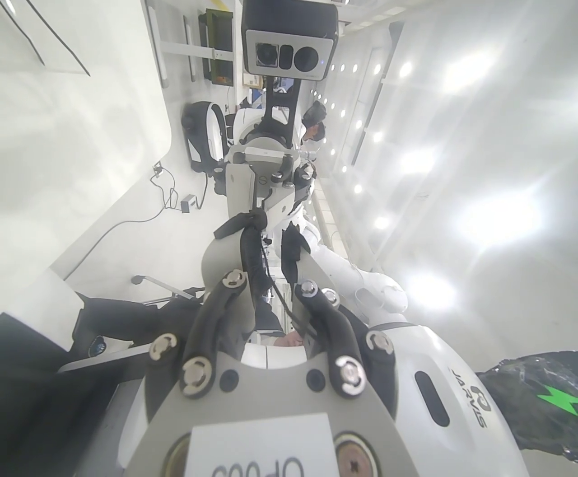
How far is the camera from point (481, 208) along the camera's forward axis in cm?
303.5

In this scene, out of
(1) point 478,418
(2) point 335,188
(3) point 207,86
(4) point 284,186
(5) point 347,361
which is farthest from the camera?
(2) point 335,188

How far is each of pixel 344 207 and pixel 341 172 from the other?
1137mm

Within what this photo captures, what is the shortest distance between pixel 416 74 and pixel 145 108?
5.45 m

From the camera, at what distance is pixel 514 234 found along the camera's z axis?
8.933ft

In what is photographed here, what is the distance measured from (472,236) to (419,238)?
826mm

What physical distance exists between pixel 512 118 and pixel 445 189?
3.714 feet

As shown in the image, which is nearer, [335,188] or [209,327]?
[209,327]

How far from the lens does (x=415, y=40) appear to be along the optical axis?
393.6cm

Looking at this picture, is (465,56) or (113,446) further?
(465,56)

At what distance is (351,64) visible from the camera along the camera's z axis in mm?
5394

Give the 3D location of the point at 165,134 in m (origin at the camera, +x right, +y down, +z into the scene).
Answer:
(-0.253, -0.231, 0.453)

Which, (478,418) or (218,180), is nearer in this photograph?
(218,180)

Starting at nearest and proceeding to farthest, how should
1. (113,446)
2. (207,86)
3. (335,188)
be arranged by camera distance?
(113,446) → (207,86) → (335,188)

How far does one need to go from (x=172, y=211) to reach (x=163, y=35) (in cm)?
141.2

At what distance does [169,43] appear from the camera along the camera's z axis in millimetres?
1542

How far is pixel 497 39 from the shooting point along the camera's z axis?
2.86m

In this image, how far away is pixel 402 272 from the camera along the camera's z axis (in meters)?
4.20

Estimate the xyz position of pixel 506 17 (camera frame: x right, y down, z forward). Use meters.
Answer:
(3.150, -3.020, 2.767)

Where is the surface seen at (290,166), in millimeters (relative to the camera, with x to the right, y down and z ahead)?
(10, -57, 163)

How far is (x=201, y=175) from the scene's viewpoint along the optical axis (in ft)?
8.44

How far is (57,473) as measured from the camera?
0.39 m

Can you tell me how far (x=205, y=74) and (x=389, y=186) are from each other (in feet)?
13.20
